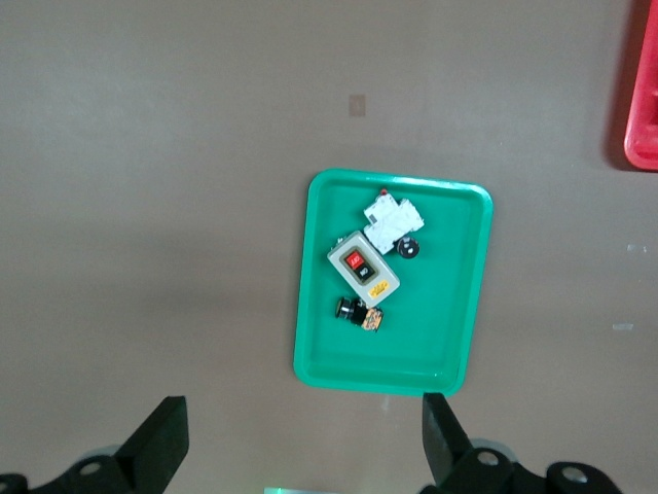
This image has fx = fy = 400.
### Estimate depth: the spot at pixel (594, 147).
57.2 centimetres.

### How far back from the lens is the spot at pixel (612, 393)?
64.7 centimetres.

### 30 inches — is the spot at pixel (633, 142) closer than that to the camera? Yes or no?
Yes.

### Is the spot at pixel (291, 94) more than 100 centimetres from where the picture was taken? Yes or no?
No.

